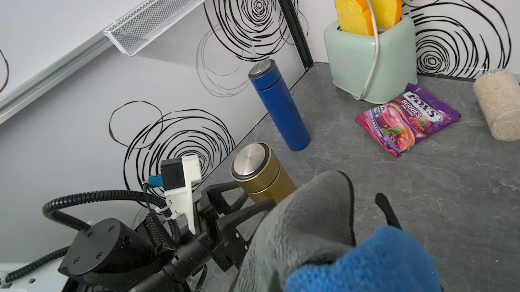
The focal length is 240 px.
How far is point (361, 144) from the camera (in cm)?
55.2
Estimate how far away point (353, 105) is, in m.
0.646
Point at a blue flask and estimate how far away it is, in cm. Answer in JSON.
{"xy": [266, 78], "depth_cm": 48.1}
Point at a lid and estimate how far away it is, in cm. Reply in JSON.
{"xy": [249, 162], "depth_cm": 34.0}
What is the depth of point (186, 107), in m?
0.679
